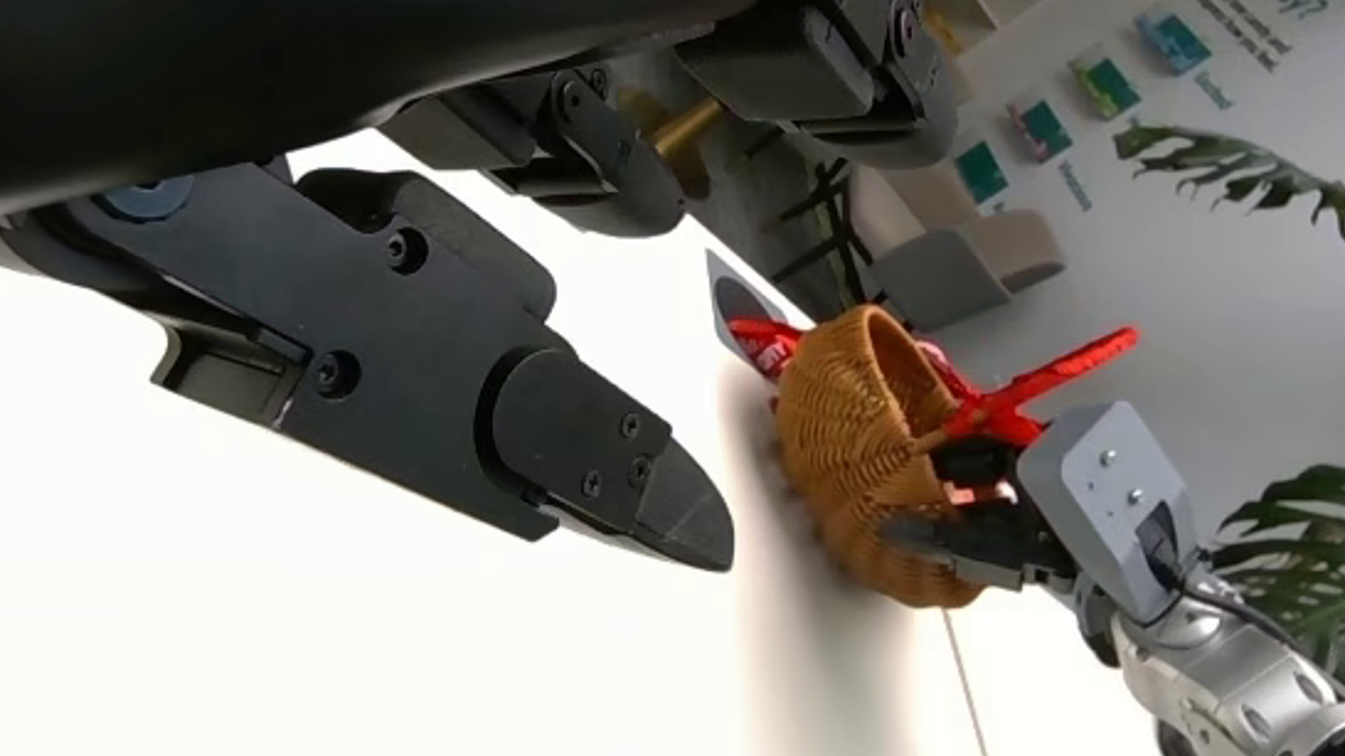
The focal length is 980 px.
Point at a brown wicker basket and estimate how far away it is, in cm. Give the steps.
Position in the image: (863, 392)
Opposite edges: (852, 310), (889, 594)
Span in pixels = √((889 − 852)² + (594 − 310)²) = 286 px
True span ≈ 17.0 cm
Distance from the camera = focal length × true span / span in pixels = 980 × 17.0 / 286 = 58.3 cm
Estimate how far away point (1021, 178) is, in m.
3.566
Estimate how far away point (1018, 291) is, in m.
3.313
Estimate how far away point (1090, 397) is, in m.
2.963
